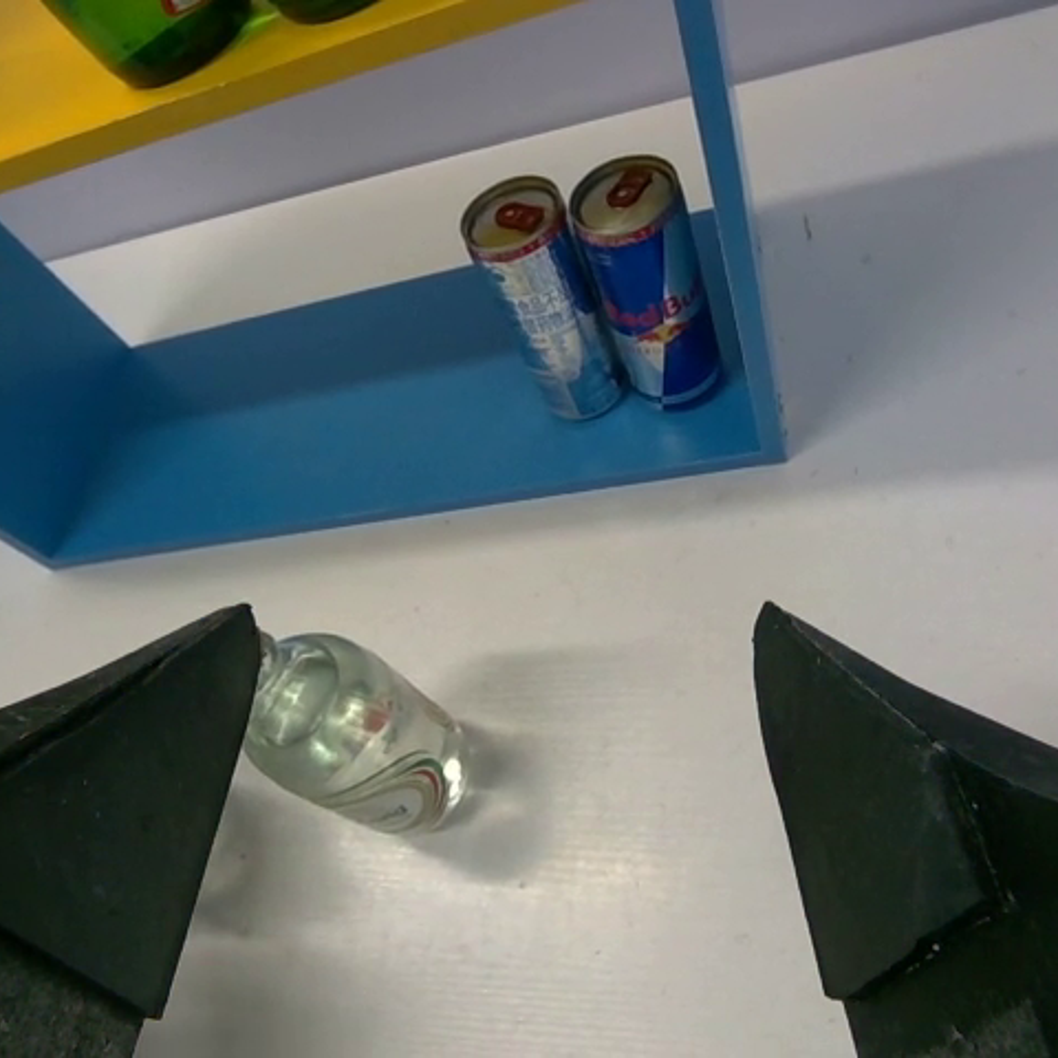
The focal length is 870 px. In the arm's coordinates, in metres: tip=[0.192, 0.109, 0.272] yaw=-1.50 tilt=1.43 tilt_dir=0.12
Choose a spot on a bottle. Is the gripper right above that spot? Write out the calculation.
Bottle: pixel (344, 732)
Spot straight below the gripper: (735, 883)
Gap right in the picture: about -0.127 m
Gap up in the picture: about 0.043 m
Picture right, in the arm's axes = (cos(yaw), sin(yaw)) = (cos(-1.50), sin(-1.50)) = (0.071, -0.997)
Picture up, in the arm's axes = (-sin(yaw), cos(yaw)) = (0.997, 0.071)
Move = gap right * picture right + gap up * picture up = -0.127 * (0.071, -0.997) + 0.043 * (0.997, 0.071) = (0.034, 0.130) m
Goal = tip + move = (0.192, 0.109) + (0.034, 0.130) = (0.226, 0.239) m
Length of the move = sqrt(0.034^2 + 0.130^2) = 0.134 m
Lined up (within 0.02 m)? 0.134 >= 0.02, so no
